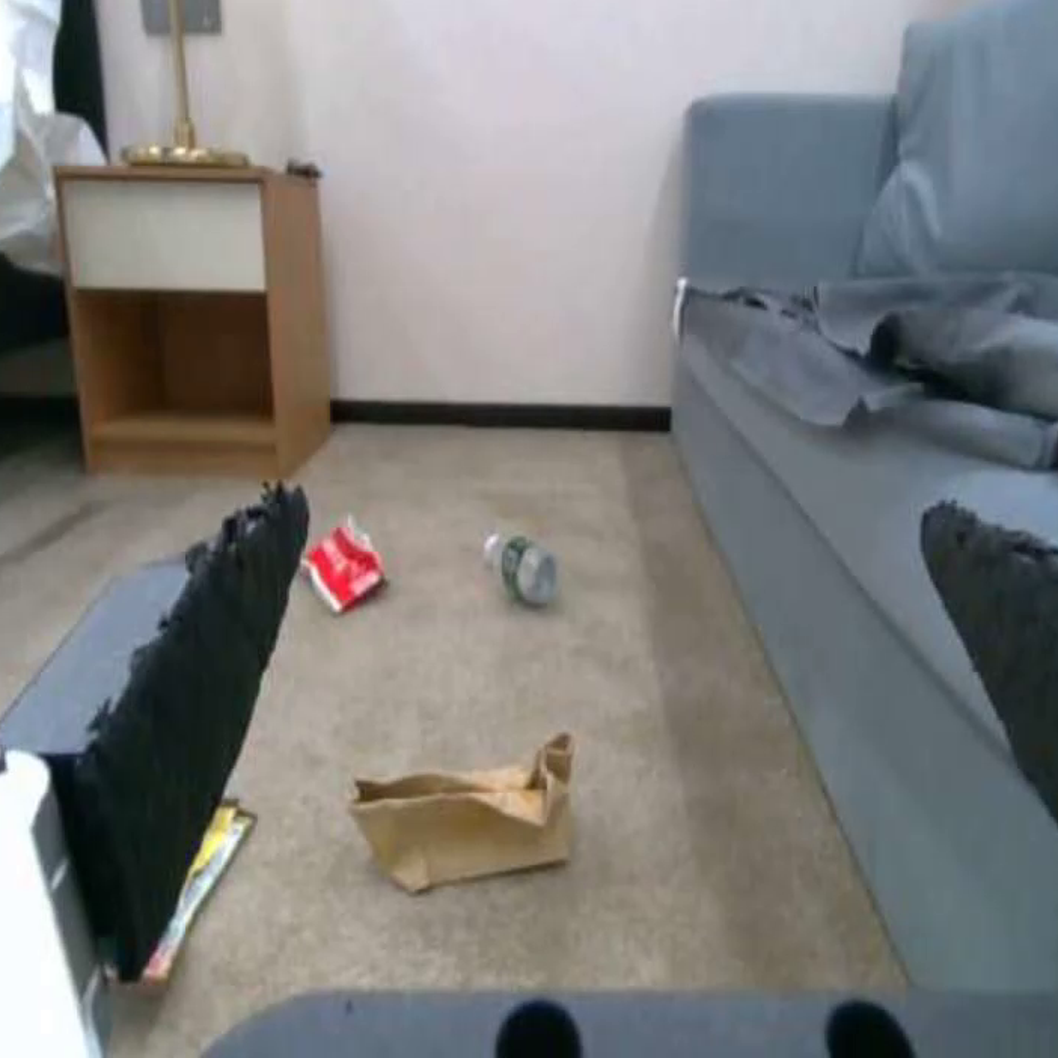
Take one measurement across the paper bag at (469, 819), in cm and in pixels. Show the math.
Real span: about 17.0 cm
Endpoints: (366, 843), (571, 796)
Span in the image = sqrt((571 - 366)^2 + (843 - 796)^2) = 210 px
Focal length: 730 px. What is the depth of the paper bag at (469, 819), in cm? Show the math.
Distance from the camera = focal length * real span / span in the image = 730 * 17.0 / 210 = 59.1 cm
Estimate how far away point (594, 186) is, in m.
1.696
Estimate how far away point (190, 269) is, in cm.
135.3
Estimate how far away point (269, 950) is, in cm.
54.1
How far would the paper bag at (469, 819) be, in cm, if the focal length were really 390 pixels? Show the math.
Distance from the camera = focal length * real span / span in the image = 390 * 17.0 / 210 = 31.6 cm
